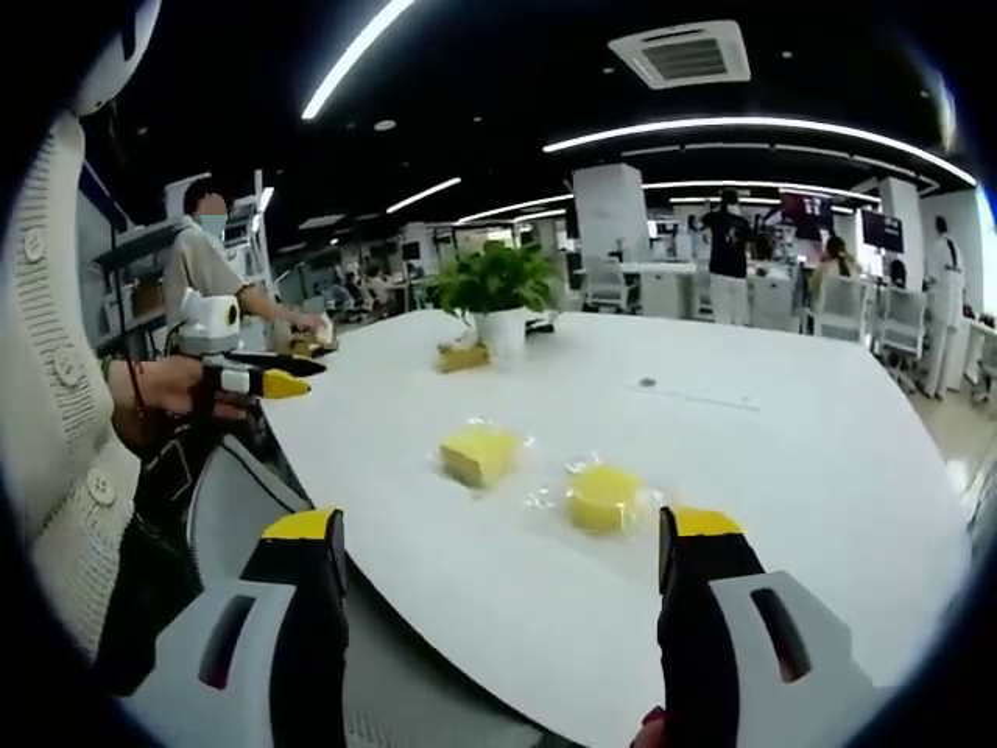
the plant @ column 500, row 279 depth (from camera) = 85 centimetres
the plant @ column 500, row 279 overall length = 35 centimetres
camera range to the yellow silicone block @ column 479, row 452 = 43 centimetres
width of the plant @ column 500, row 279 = 18 centimetres
